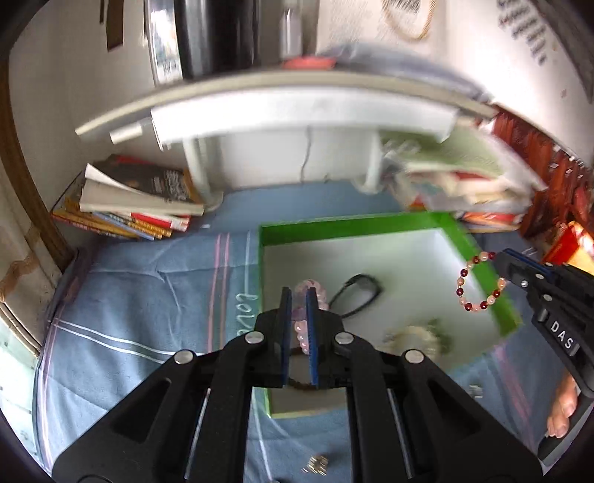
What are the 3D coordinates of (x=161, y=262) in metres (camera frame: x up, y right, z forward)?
(-0.041, -0.213, 0.311)

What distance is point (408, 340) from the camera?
8.15 inches

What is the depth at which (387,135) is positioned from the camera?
10.39 inches

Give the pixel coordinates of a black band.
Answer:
(358, 295)

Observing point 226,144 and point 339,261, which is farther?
point 226,144

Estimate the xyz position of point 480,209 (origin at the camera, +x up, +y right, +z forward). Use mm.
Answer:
(45, 304, 286)

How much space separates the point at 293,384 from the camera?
0.20 metres

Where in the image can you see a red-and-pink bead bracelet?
[479, 286]

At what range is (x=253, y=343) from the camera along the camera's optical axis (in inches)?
2.93

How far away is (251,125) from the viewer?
5.53 inches

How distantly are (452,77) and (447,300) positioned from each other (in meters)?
0.29

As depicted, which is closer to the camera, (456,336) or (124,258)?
(456,336)

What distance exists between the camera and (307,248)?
29.5 cm

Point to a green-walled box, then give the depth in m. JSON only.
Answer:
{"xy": [353, 225], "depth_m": 0.278}

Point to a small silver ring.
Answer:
(316, 464)

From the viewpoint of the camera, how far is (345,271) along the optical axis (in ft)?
0.99

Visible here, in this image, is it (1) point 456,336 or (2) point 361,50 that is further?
(1) point 456,336

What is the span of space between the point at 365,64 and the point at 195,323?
0.34m

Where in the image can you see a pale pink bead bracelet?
(322, 300)

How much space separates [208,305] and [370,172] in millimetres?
384

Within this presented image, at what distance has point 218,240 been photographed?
337mm

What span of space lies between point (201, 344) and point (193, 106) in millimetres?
240
